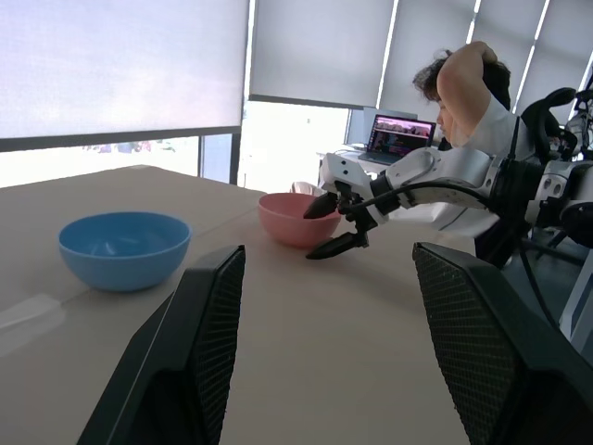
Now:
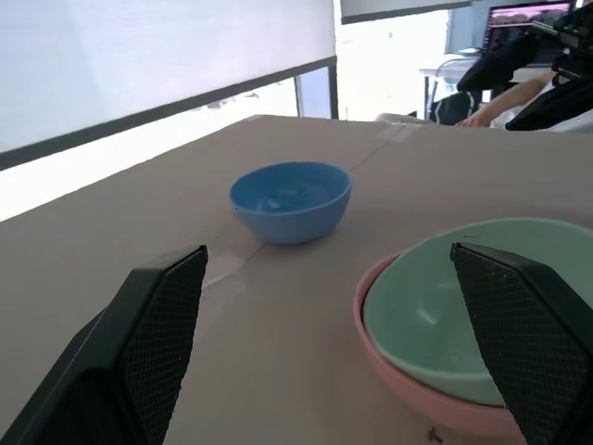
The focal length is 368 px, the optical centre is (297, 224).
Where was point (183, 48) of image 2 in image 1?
[75, 86]
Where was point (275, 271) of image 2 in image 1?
[88, 317]
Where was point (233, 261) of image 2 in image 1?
[44, 304]
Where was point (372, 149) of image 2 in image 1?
[238, 213]
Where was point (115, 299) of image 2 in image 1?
on the gripper
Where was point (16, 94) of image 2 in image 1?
out of view
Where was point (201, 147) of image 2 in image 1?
[68, 185]
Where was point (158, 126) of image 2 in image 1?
[29, 156]
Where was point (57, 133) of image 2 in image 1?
out of view
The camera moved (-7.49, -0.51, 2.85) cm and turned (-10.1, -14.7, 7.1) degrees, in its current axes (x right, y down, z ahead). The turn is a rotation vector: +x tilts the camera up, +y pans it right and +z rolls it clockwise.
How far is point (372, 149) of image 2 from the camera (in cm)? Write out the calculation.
In image 1: (238, 213)
Lens distortion: small
Corrected for the turn = (238, 213) rotated by (10.1, 14.7, -7.1) degrees = (328, 149)
Shift in x = 328 - 372 = -44 px
Pixels from centre = 328 - 297 = 31 px
Depth = (focal length * move right - pixels from centre * move ahead) / shift = (368 * (-7.49) - 31 * 2.85) / (-44) = (-2756.32 - 88.35) / (-44) = -2844.67 / (-44) = 64.7 cm
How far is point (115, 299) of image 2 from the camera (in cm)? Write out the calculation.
In image 1: it moves with the camera, so can't triangulate
Estimated depth ~ 6.9 cm
